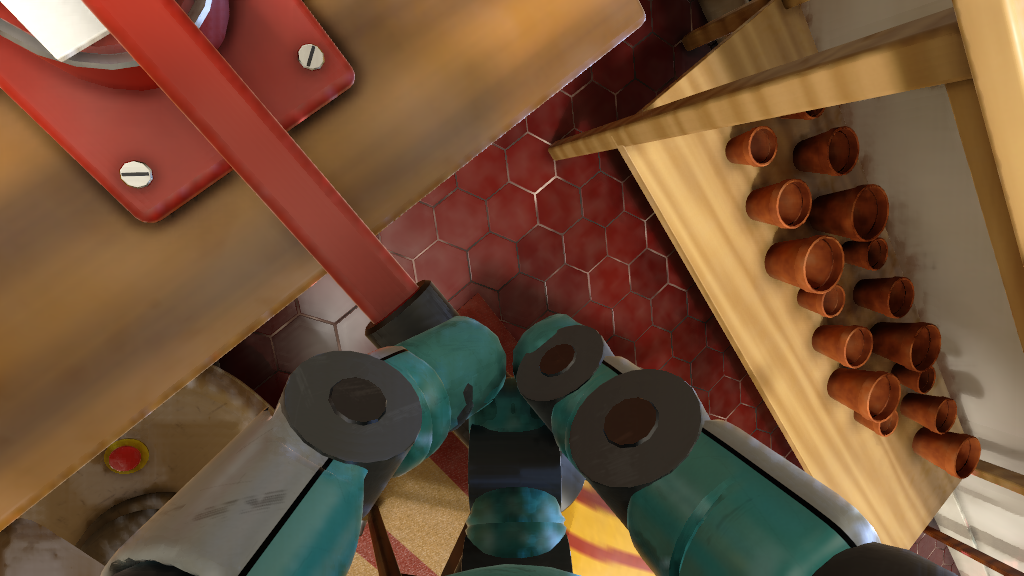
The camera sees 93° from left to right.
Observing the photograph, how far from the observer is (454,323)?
0.370 ft

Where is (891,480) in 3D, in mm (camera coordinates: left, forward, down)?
(-982, 1255, 498)

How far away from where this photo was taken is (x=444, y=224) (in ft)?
3.28

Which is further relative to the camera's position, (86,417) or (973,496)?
(973,496)

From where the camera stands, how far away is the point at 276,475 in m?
0.06

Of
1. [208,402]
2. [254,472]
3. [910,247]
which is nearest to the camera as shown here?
[254,472]

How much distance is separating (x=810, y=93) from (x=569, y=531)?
0.54 m

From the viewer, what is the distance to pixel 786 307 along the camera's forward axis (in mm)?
1024

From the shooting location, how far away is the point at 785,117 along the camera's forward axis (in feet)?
3.06

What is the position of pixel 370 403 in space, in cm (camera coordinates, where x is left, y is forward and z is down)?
(2.3, 8.0, 1.9)

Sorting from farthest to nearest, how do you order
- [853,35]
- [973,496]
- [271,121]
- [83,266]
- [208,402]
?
[973,496] → [853,35] → [208,402] → [83,266] → [271,121]

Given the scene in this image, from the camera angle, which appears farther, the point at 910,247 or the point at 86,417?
the point at 910,247

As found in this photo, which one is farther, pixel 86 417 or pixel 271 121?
pixel 86 417

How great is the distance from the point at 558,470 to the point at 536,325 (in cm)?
3.3

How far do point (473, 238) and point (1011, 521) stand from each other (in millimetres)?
1967

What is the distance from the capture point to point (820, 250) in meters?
0.95

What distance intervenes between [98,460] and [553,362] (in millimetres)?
768

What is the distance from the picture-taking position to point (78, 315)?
18.5 cm

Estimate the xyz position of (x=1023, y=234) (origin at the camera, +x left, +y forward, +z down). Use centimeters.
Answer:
(-41.3, 39.2, -4.3)

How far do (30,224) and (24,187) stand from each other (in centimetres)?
1.3

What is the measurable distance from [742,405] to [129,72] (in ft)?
5.00

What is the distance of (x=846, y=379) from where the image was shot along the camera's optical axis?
1.07 metres

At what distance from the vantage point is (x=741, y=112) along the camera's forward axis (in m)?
0.58
